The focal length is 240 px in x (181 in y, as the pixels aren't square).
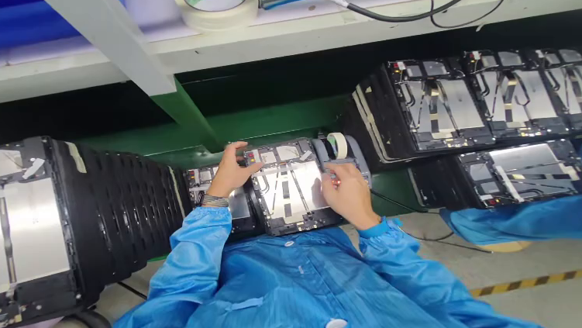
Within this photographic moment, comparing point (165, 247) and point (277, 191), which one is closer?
point (165, 247)

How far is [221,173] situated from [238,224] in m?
0.243

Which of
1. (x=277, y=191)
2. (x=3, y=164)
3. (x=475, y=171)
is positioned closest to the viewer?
(x=3, y=164)

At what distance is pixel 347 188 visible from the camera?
432 millimetres

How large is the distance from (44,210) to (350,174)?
43.0 centimetres

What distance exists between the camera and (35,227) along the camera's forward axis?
0.222 m

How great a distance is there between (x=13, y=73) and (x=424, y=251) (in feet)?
5.974

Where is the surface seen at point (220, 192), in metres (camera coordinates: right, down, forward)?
(-0.129, 0.068, 0.427)

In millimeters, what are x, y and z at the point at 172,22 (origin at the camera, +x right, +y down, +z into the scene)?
(-153, -240, 295)

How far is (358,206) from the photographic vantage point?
42.0cm

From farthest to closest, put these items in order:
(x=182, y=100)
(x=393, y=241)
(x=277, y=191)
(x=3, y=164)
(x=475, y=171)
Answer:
1. (x=475, y=171)
2. (x=277, y=191)
3. (x=393, y=241)
4. (x=182, y=100)
5. (x=3, y=164)

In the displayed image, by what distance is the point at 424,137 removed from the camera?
47.3 centimetres

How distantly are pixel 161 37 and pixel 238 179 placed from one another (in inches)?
12.03

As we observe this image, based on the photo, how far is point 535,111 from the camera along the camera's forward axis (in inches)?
20.92

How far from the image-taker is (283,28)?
311mm

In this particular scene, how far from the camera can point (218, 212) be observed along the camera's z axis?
0.414 m

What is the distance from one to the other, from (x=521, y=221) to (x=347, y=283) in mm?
928

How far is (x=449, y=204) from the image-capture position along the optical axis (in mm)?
642

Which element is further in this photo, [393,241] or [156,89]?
[393,241]

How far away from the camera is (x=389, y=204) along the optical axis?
2.438 feet

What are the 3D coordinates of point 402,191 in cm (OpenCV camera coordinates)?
(32.0, 10.8, 75.9)

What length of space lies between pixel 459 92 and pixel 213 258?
0.599 metres
